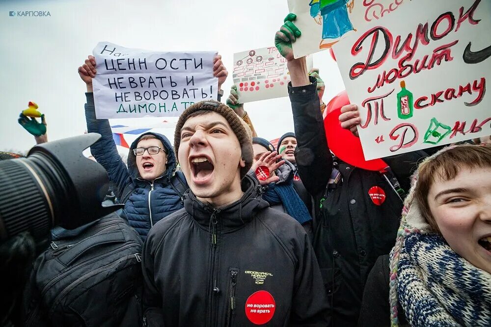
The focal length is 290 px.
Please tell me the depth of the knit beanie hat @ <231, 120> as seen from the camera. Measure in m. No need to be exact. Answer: 0.85m.
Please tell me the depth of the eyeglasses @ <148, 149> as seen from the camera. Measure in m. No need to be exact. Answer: 1.25m.
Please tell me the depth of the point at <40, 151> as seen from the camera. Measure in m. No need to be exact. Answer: 0.49m.
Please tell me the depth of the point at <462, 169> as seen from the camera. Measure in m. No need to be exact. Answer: 0.64m.
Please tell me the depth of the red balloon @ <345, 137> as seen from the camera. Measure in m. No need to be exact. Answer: 0.94m.
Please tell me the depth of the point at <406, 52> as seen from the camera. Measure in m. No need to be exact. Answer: 0.75m.
